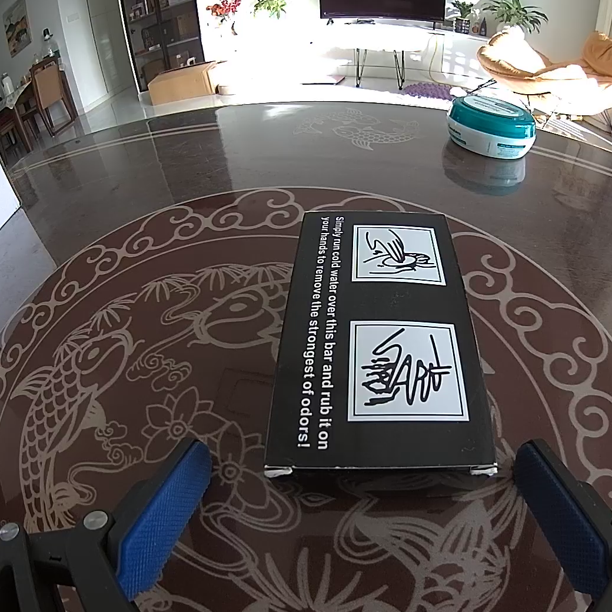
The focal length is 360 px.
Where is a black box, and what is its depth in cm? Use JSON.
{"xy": [378, 288], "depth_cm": 11.3}
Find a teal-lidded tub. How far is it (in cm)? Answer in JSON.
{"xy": [489, 126], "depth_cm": 22.5}
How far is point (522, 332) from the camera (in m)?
0.15
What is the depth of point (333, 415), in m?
0.09
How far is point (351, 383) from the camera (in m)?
0.09
